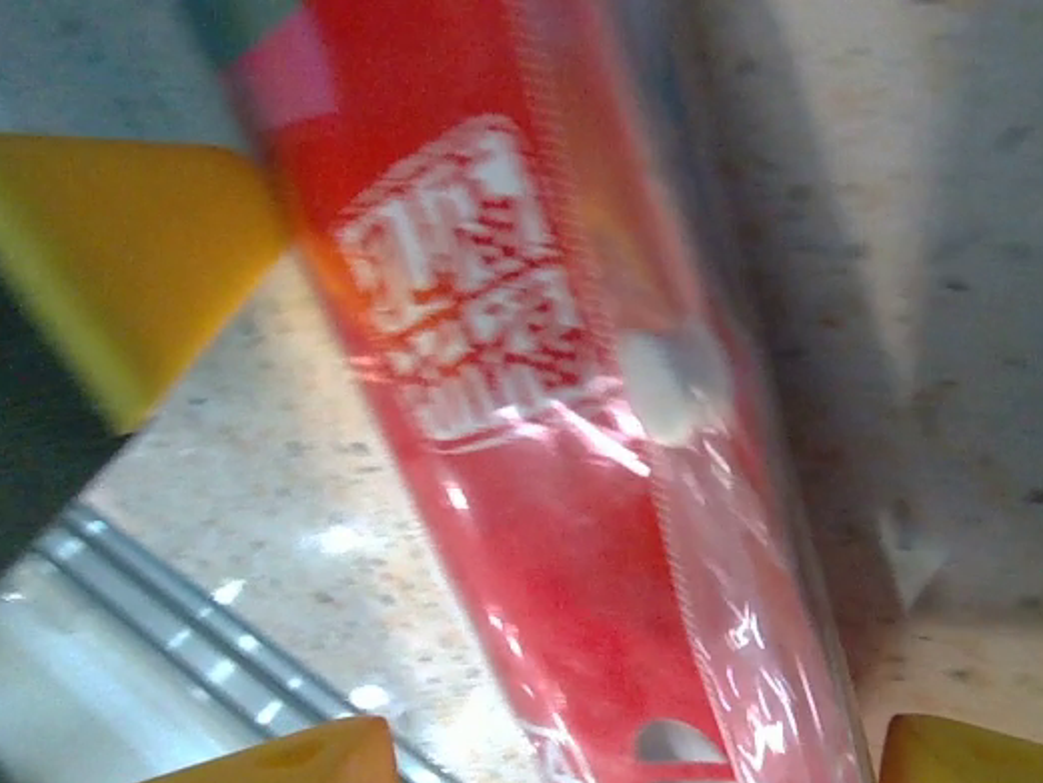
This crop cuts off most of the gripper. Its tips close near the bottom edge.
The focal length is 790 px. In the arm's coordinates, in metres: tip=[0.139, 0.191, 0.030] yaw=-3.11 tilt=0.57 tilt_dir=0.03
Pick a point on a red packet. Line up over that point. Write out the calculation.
Red packet: pixel (583, 575)
Going straight down, the gripper lands at: (670, 715)
Error right in the image ≈ -0.014 m
Error up in the image ≈ 0.014 m
Image right, in the arm's axes = (cos(yaw), sin(yaw)) = (cos(-3.11), sin(-3.11)) = (-1.000, -0.032)
Image up, in the arm's axes = (-sin(yaw), cos(yaw)) = (0.032, -1.000)
Move = error right × image right + error up × image up = -0.014 × (-1.000, -0.032) + 0.014 × (0.032, -1.000) = (0.014, -0.014) m
New position = tip + move = (0.139, 0.191) + (0.014, -0.014) = (0.153, 0.177) m
Length of the move = √(0.014² + (-0.014)²) = 0.01980 m
Lined up before the move (within 0.02 m)? 0.01980 < 0.02, so yes
